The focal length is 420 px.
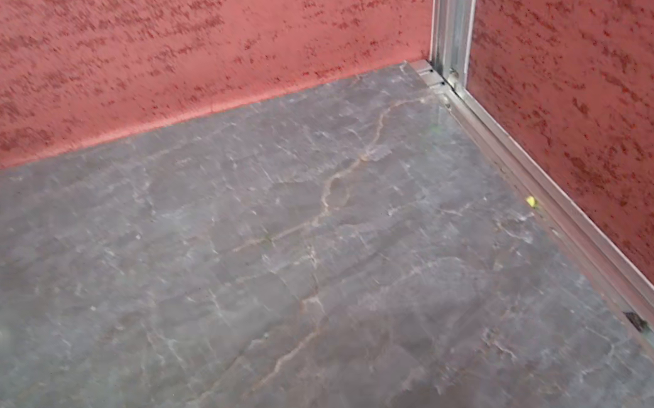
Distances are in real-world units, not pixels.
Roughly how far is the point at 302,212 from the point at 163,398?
157 mm

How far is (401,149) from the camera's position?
376 mm

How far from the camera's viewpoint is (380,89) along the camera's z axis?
17.45 inches

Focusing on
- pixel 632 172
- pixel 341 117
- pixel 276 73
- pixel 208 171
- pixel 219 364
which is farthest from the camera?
pixel 276 73

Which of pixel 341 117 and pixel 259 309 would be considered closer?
pixel 259 309

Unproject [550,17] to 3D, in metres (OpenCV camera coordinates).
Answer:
(0.187, -0.144, 0.354)

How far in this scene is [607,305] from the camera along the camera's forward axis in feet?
0.818

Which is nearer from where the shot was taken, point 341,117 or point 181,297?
point 181,297

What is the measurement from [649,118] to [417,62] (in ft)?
0.910

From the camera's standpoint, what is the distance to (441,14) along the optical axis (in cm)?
47.6

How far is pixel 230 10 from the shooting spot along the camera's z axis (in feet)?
1.405

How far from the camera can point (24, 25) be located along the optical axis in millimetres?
391

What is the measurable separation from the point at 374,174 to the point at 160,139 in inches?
8.59

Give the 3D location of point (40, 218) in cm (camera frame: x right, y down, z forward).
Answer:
(-24.0, 1.3, 37.3)

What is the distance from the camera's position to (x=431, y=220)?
31.5 centimetres

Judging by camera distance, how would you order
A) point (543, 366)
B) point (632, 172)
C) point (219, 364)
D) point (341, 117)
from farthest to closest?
point (341, 117)
point (632, 172)
point (219, 364)
point (543, 366)

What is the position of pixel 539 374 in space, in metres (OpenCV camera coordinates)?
(0.121, 0.091, 0.226)

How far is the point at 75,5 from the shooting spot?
393mm

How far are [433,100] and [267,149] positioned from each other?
0.168m

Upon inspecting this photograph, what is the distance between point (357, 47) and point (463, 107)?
0.451 ft

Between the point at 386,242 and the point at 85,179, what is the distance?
0.927 ft

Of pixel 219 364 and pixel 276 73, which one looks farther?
pixel 276 73

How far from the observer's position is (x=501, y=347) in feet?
0.788
